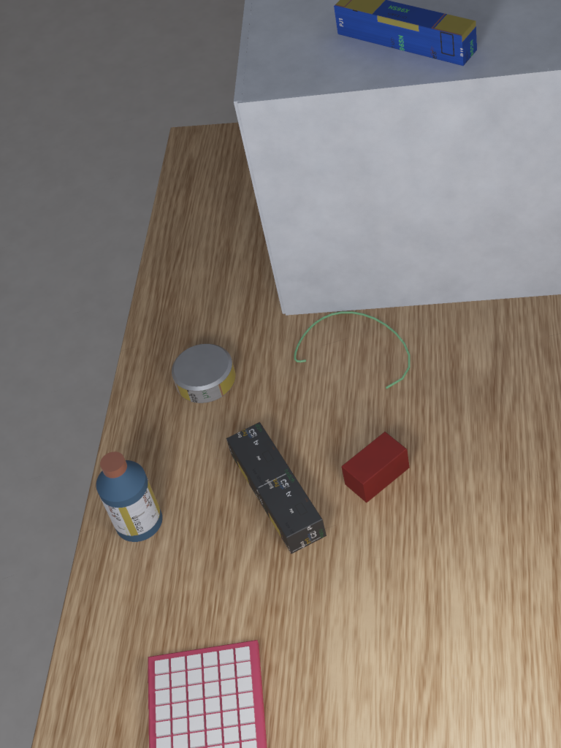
Can you measure the block at <375, 467> to the box at <276, 488>? Reply in plain English.
=> Around 0.4 feet.
Has the block at <375, 467> got more than 3 feet of space between it and the camera?
=> Yes.
how far away is the box at <276, 488> from the camera in this shot
Reply in plain English.
=> It's about 4.9 feet away.
Depth ordering question: the point at <217, 36> in front of the point at <520, 429> relative to the camera?
=> No.
Is the point at <76, 493> less than 20 feet away from where the picture was taken?
=> Yes.
Between the point at <520, 429> and the point at <78, 497>, how far is it? Reply in plain English.
=> It's about 4.2 feet.
